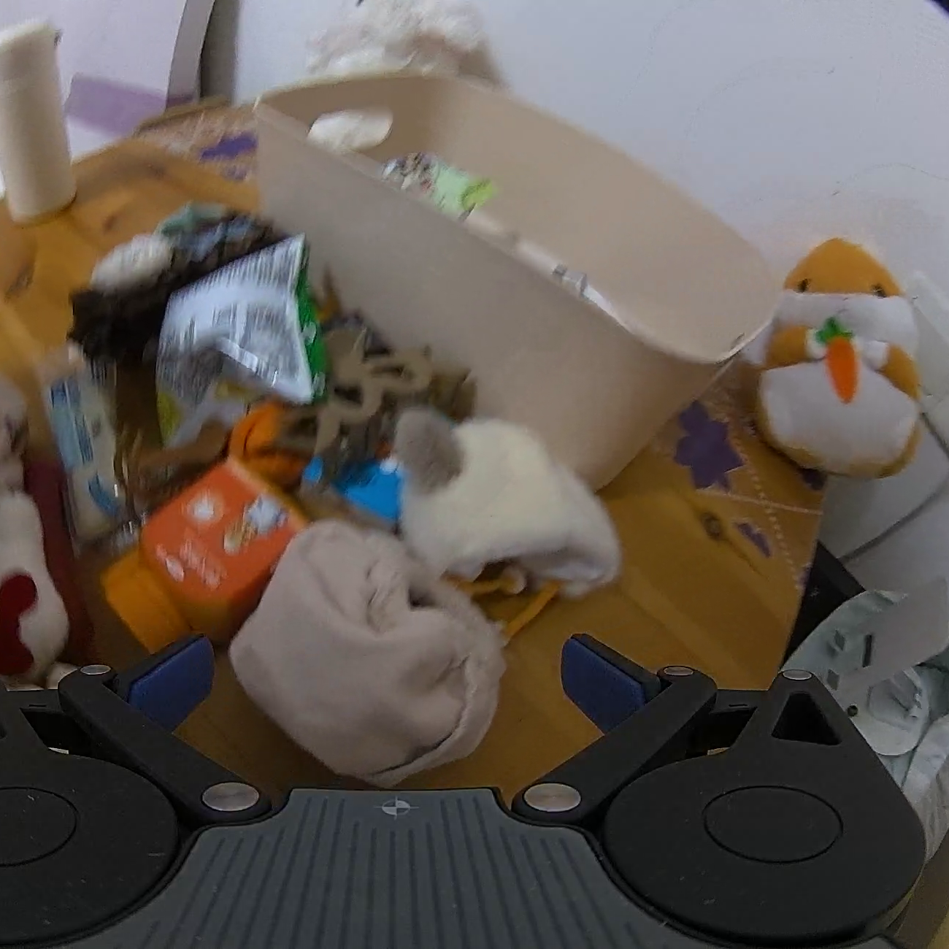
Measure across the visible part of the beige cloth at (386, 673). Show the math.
Real size ≈ 8.3 cm
Opposite edges: (272, 579), (475, 747)
Size in the image = sqrt((475 - 272)^2 + (747 - 579)^2) = 264 px
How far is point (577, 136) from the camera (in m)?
0.30
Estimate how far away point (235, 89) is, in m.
0.57
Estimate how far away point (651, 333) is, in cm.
35.4
